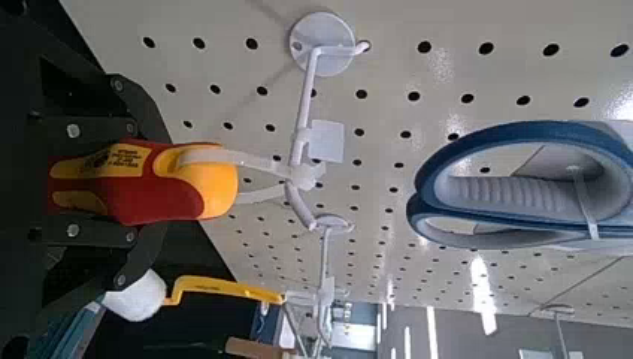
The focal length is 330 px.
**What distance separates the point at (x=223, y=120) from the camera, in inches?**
I'd say 8.3 inches.

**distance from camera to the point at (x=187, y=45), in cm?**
Maybe 17.1 centimetres.

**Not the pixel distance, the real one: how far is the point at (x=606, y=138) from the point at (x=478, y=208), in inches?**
Straight line: 1.4 inches.

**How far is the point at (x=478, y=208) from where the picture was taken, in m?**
About 0.103 metres from the camera.

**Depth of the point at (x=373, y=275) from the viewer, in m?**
0.380 metres, roughly.

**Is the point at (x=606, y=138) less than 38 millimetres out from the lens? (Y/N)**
N

